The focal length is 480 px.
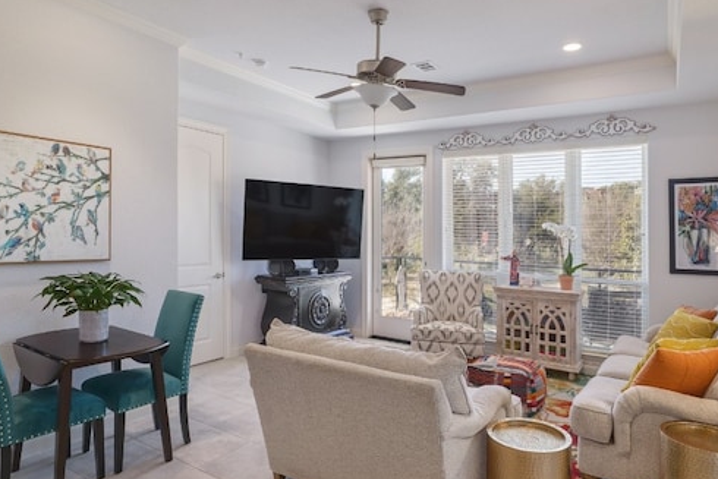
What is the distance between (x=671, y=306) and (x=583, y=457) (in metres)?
2.61

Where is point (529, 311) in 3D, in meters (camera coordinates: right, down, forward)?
(1.73, 0.73, 4.83)

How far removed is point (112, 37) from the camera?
3.49m

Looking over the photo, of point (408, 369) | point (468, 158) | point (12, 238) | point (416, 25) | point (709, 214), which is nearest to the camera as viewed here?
point (408, 369)

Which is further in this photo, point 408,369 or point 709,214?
point 709,214

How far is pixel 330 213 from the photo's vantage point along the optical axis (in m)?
5.70

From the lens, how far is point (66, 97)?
3270mm

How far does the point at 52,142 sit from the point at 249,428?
2.32m

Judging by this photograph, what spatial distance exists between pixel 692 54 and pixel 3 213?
176 inches

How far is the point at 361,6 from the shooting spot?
3.32 metres

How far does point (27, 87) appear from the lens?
309cm

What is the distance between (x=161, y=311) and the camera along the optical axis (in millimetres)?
3586

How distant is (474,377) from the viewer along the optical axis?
3671 mm

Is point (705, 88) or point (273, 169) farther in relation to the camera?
point (273, 169)

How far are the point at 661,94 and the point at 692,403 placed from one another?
117 inches

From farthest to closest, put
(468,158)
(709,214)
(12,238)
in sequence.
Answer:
(468,158), (709,214), (12,238)

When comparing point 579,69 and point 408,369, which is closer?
point 408,369

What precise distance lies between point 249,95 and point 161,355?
2.86 metres

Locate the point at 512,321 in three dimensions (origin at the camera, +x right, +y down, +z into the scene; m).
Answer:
(1.58, 0.85, 4.92)

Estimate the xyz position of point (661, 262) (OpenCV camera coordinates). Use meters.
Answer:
(2.90, 0.23, 4.51)

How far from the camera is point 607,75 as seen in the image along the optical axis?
4293 mm

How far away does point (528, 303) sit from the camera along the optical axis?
15.8ft

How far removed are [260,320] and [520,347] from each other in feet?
9.51
